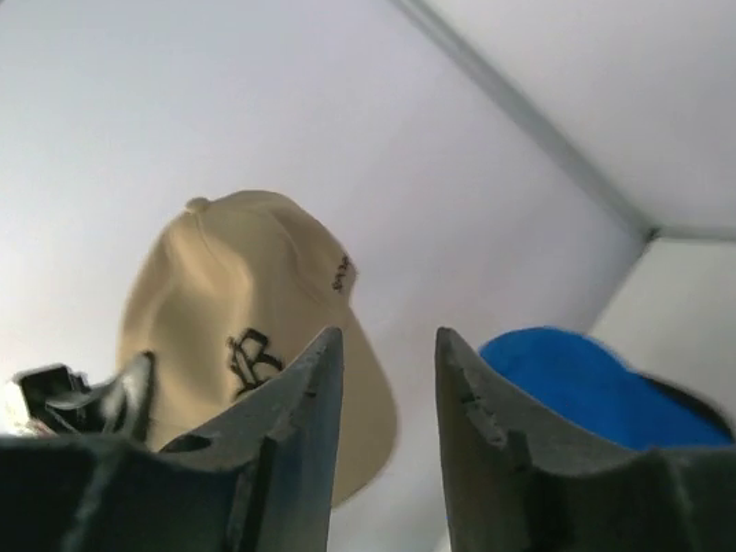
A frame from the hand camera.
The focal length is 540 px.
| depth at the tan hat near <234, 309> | 35 centimeters. |
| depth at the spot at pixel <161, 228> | 76 centimeters. |
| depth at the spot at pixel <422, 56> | 81 centimeters. |
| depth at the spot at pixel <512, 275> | 89 centimeters. |
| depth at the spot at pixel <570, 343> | 48 centimeters. |
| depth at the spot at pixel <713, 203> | 74 centimeters. |
